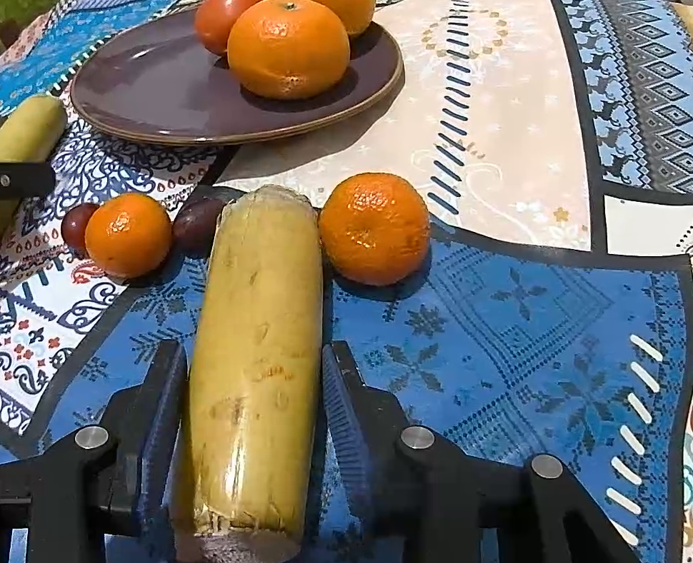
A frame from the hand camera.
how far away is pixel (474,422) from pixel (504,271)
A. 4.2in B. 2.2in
B
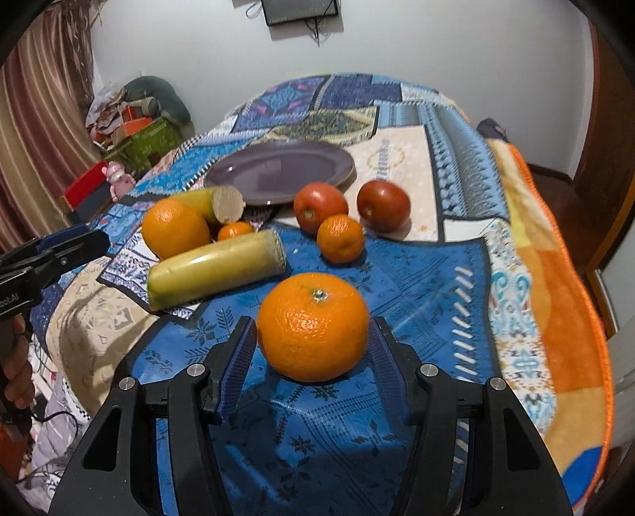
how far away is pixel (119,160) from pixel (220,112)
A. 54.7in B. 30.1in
B
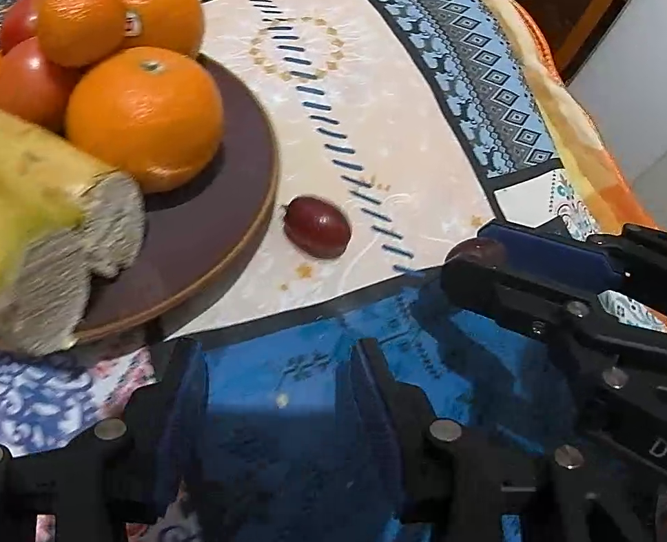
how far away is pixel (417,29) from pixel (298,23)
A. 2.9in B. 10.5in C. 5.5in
A
